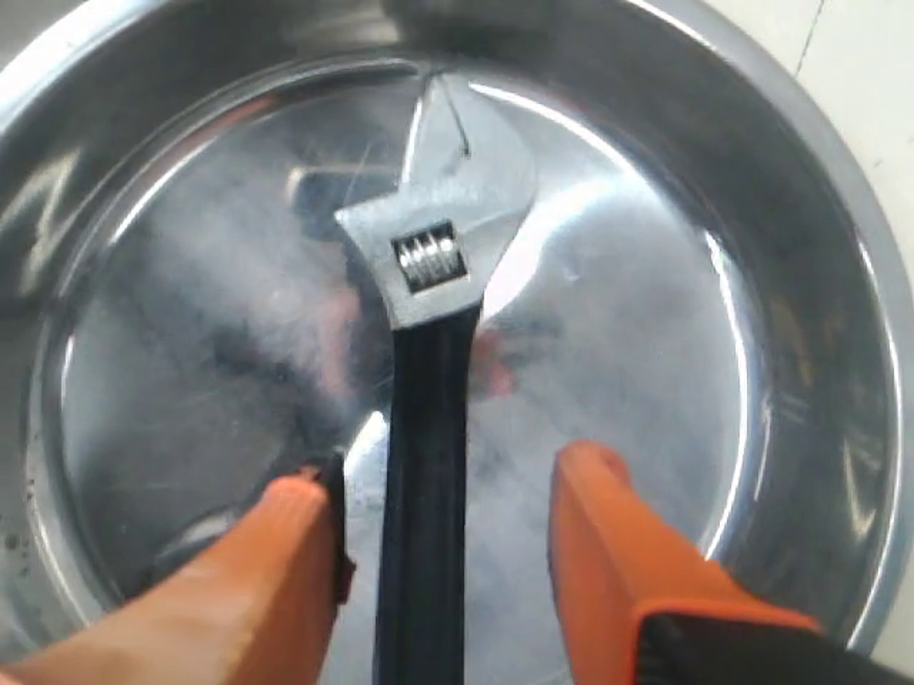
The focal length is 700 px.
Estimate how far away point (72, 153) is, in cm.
15.3
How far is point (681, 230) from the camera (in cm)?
18.5
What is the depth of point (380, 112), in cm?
17.6
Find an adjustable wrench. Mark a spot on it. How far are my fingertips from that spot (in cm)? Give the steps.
Where the fingertips would meet: at (451, 499), depth ≈ 12.0 cm
Adjustable wrench: at (427, 273), depth ≈ 17.6 cm
Ahead = object depth − fingertip depth = 17.6 − 12.0 = 5.6 cm
Right of the fingertips ≈ -0.6 cm
Down from the fingertips ≈ -4.2 cm
Distance = √(ahead² + right² + down²) = √(5.6² + (-0.6)² + (-4.2)²) = 7.0 cm
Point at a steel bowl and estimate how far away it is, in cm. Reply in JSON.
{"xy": [843, 286], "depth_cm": 16.0}
